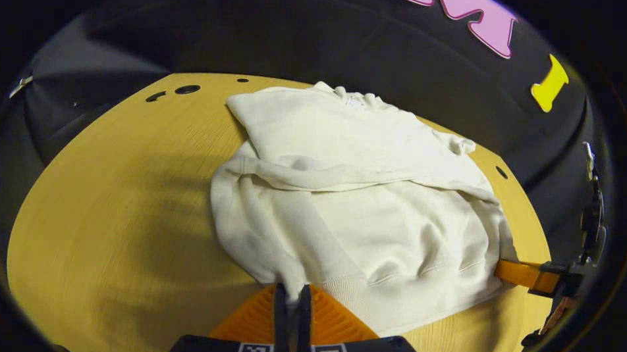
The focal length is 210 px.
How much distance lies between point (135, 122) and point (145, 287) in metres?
0.296

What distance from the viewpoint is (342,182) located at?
8.21 inches

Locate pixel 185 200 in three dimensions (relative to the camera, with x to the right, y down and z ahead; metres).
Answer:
(-0.115, 0.022, 0.164)

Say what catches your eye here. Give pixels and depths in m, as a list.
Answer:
- cream sweatshirt [362, 219]: 0.186 m
- wooden table [125, 219]: 0.132 m

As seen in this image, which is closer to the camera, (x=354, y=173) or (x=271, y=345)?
(x=271, y=345)

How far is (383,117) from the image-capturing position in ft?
1.256

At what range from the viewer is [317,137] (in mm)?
260

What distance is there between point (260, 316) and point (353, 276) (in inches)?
3.01

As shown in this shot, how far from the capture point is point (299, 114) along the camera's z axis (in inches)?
10.67

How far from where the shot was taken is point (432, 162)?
0.995 feet

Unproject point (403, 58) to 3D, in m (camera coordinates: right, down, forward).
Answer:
(0.188, -0.278, 0.342)

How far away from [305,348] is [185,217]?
0.486ft

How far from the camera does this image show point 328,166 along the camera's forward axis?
0.226m

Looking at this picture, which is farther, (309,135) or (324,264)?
(309,135)

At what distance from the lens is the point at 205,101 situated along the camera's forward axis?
1.025ft

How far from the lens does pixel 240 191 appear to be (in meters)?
0.174

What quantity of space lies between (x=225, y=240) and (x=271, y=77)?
0.429m

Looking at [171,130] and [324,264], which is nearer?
[324,264]
